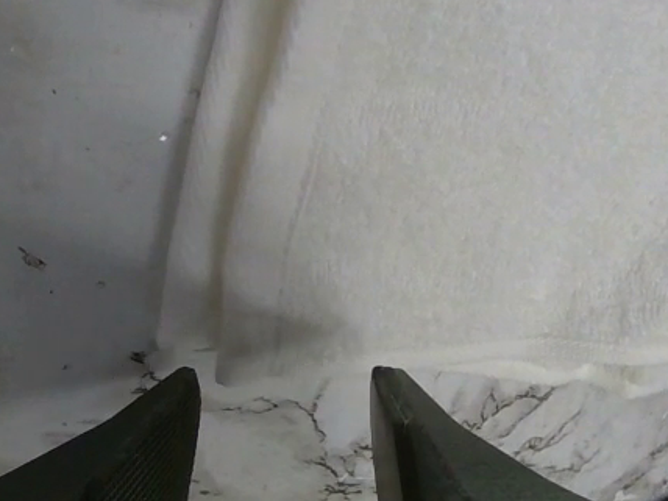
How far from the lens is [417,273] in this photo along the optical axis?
0.18 meters

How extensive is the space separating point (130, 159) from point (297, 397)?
79 mm

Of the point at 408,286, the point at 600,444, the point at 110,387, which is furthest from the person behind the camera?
the point at 600,444

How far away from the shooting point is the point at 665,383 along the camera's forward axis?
0.857 ft

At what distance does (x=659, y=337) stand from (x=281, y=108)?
15.9 cm

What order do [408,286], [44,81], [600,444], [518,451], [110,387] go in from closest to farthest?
[44,81]
[110,387]
[408,286]
[518,451]
[600,444]

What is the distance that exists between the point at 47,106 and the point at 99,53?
0.043ft

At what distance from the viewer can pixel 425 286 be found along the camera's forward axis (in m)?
0.18

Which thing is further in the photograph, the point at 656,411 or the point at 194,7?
the point at 656,411

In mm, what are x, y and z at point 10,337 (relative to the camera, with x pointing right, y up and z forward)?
(-65, -18, 133)

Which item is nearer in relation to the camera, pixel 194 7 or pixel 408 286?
pixel 194 7

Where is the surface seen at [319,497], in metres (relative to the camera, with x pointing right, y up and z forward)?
(-0.005, -0.074, 0.198)

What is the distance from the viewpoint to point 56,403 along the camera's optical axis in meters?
0.14

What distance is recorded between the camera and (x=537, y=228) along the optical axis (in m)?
0.19

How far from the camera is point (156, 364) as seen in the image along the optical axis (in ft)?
0.50

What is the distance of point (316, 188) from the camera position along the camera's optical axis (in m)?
0.15

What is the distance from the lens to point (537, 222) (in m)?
0.19

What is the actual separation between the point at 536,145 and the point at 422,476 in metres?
0.12

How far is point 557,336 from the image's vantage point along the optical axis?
21.6 cm

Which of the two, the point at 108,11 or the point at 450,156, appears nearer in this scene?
the point at 108,11

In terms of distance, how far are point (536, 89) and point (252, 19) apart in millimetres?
76

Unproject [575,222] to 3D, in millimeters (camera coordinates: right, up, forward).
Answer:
(68, 8, 194)

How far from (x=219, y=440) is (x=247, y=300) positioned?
41mm
